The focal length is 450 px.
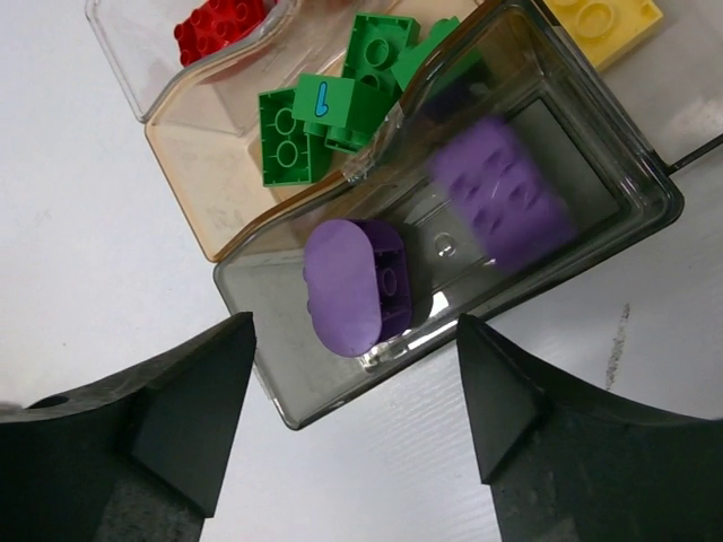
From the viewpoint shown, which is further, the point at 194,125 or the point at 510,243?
the point at 194,125

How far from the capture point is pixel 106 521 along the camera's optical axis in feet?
0.235

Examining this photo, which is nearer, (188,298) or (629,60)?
(629,60)

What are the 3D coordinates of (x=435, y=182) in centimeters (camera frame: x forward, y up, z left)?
(20.9, 4.0, -3.0)

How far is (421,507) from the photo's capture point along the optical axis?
227mm

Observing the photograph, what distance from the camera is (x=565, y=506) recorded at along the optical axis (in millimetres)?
68

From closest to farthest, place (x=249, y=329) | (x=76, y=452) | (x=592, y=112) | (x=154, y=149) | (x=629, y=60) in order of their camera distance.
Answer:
(x=76, y=452) → (x=592, y=112) → (x=249, y=329) → (x=629, y=60) → (x=154, y=149)

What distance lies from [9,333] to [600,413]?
0.538 metres

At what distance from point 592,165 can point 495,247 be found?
0.052 meters

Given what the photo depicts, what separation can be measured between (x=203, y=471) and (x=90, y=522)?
40 mm

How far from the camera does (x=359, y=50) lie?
0.689 ft

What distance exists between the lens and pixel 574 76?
12.3 cm

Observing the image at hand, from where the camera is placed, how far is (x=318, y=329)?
20.6 centimetres

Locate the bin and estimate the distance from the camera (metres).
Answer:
[279,339], 0.199 metres

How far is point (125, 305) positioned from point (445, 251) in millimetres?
259

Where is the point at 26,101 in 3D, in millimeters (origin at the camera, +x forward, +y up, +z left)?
(386, 147, 304)

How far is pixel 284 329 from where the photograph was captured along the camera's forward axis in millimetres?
204

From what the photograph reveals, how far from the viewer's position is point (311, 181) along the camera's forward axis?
0.215 meters
